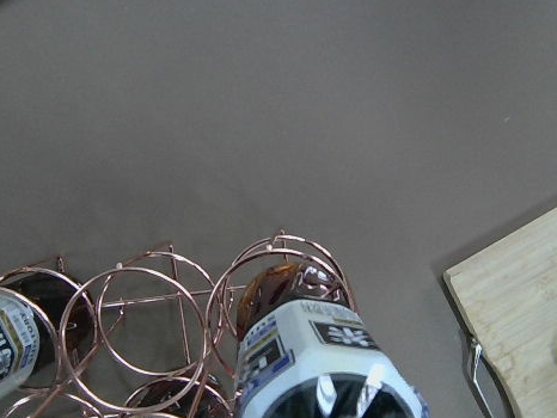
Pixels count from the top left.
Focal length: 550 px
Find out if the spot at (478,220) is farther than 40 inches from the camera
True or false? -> false
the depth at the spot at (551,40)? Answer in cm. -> 45.9 centimetres
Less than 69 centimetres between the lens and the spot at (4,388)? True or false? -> true
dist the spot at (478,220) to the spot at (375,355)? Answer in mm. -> 303 millimetres
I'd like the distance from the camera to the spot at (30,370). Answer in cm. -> 33.0 centimetres
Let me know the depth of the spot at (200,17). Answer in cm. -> 43.0 centimetres
